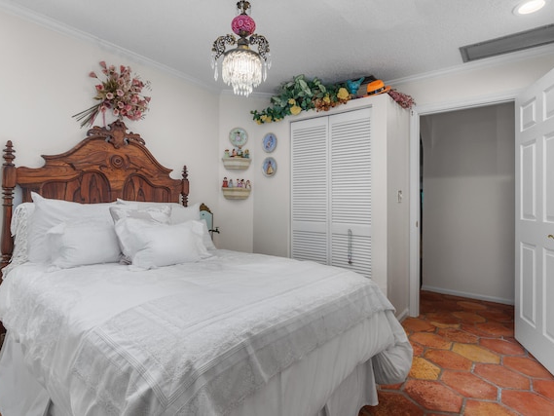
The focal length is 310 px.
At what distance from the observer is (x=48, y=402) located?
1.41 metres

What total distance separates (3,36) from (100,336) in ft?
7.81

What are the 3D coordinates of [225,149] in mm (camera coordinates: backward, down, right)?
(-3810, -712, -630)

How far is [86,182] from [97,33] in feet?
4.05

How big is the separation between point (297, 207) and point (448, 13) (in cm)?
215

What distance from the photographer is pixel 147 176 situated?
296 centimetres

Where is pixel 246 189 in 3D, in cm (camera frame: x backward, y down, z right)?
(-379, -22, -37)

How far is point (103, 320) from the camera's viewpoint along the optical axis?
45.3 inches

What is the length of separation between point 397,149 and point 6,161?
3262 millimetres

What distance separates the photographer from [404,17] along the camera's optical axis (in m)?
2.31

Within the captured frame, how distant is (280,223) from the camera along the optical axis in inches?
145

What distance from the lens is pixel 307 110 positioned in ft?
11.4

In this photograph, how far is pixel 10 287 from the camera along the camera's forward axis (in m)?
1.84

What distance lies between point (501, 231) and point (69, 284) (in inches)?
173

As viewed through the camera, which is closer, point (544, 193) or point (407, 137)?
point (544, 193)

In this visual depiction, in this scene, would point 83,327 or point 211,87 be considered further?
point 211,87

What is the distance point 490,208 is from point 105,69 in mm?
4461

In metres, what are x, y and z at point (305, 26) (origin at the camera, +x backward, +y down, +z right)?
(-2.43, -1.40, 0.22)

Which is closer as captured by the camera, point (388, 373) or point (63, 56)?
point (388, 373)

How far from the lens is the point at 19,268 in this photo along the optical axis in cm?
193

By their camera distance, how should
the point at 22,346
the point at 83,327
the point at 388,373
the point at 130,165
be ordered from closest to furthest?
the point at 83,327, the point at 22,346, the point at 388,373, the point at 130,165

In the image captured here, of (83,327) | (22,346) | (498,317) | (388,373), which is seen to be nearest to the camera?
(83,327)

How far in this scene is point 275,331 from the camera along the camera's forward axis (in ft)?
3.93
